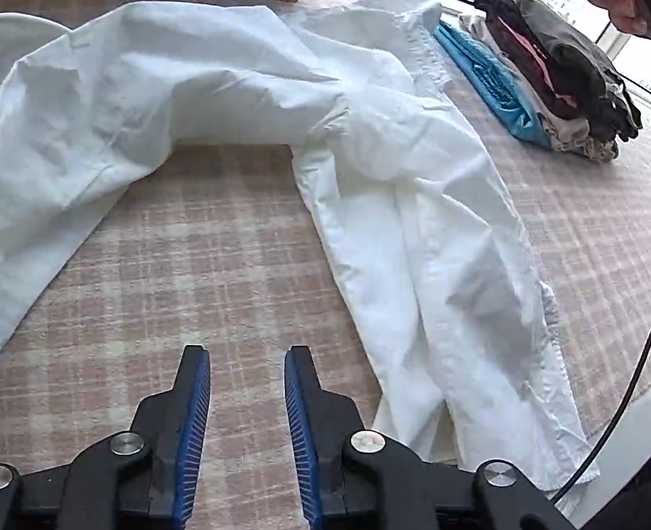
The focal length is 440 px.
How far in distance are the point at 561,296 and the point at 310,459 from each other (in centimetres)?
42.8

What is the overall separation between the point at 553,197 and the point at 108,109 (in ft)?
1.68

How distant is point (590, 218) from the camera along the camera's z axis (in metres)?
0.52

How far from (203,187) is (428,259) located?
7.05 inches

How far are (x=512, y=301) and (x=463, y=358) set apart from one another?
0.05 m

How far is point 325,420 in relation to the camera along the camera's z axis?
0.09 meters

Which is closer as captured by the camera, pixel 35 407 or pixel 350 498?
pixel 350 498

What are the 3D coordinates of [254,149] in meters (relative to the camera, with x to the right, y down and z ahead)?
(-0.060, -0.100, 0.365)

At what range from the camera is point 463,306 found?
0.894ft

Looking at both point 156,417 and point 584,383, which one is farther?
point 584,383

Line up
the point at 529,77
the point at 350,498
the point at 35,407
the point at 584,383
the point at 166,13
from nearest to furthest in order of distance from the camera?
1. the point at 350,498
2. the point at 35,407
3. the point at 166,13
4. the point at 584,383
5. the point at 529,77

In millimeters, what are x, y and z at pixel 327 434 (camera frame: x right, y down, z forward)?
(1, 33, 82)

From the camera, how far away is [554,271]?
1.424 ft

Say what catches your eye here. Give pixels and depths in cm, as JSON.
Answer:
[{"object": "crumpled white shirt", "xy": [225, 116], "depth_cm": 29.3}, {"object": "pink checked cloth", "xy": [212, 274], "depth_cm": 29.6}]

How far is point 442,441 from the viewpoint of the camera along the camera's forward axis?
282 millimetres

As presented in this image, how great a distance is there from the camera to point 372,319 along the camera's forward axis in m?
0.29

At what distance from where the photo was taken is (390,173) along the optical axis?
1.040 feet

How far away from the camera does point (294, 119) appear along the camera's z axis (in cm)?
31.5
